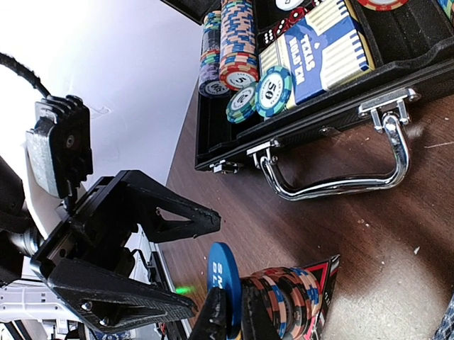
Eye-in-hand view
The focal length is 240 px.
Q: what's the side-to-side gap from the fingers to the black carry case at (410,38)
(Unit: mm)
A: Right 103 mm
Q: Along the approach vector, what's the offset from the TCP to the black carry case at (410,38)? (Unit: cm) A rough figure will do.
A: 6 cm
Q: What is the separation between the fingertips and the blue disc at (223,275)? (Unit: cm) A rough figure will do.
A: 1 cm
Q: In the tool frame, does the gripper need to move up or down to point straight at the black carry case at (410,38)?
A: Up
